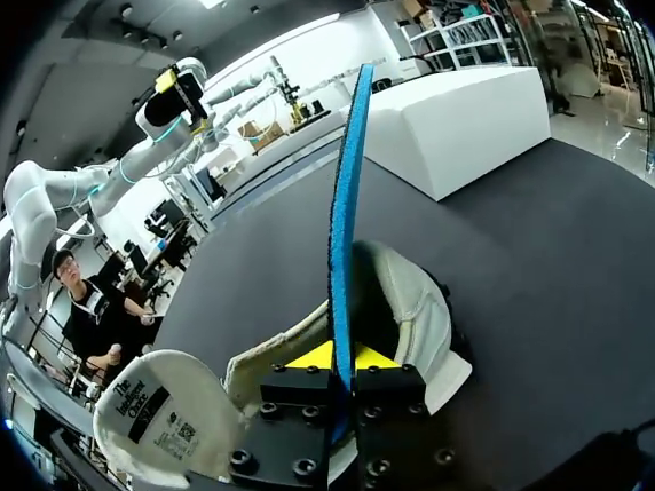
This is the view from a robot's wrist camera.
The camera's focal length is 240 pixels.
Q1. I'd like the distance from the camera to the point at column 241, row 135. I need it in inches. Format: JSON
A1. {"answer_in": 149.2}

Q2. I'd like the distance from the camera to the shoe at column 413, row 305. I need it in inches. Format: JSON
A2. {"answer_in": 4.1}

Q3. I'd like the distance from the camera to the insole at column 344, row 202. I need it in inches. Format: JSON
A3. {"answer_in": 3.6}

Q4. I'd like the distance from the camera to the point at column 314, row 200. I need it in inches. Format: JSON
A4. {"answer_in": 21.2}

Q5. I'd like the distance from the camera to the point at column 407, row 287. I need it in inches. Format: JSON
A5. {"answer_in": 4.2}

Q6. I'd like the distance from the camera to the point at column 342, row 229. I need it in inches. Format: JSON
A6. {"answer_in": 3.5}

